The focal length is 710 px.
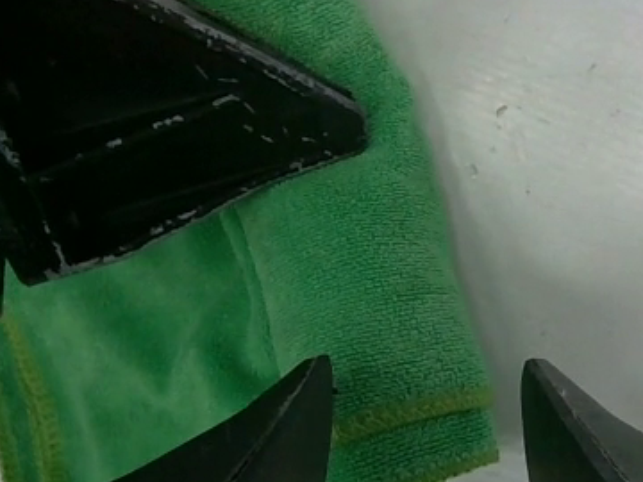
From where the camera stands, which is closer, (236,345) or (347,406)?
(347,406)

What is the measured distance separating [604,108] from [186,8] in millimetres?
108

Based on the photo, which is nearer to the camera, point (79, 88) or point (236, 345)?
point (79, 88)

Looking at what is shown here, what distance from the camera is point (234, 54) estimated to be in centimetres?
15.9

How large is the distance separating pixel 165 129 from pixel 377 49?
6.2 cm

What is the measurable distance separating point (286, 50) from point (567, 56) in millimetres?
76

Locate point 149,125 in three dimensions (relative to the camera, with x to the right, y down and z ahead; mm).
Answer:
(-36, -24, 158)

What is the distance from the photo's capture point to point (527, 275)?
0.194m

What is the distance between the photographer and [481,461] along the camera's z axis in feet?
0.552

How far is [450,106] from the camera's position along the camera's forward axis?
204mm

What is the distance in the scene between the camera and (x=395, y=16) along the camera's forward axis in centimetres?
21.3

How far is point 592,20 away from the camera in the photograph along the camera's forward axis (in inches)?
7.28

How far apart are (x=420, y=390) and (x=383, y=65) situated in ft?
0.281

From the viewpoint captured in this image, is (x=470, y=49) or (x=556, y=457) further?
(x=470, y=49)

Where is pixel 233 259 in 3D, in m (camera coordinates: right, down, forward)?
(-0.026, 0.006, 0.217)

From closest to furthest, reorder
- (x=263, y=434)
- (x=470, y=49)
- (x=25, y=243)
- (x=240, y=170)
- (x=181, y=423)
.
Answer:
1. (x=263, y=434)
2. (x=25, y=243)
3. (x=240, y=170)
4. (x=470, y=49)
5. (x=181, y=423)

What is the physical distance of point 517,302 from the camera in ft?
0.641

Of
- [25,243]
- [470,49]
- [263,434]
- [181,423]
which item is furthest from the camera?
[181,423]

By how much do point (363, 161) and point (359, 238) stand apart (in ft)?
0.069

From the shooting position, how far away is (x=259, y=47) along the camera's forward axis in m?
0.166

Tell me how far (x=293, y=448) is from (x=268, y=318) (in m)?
0.083

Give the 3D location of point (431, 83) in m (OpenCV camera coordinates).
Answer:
(0.032, -0.046, 0.207)

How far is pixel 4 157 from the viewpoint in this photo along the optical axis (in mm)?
139
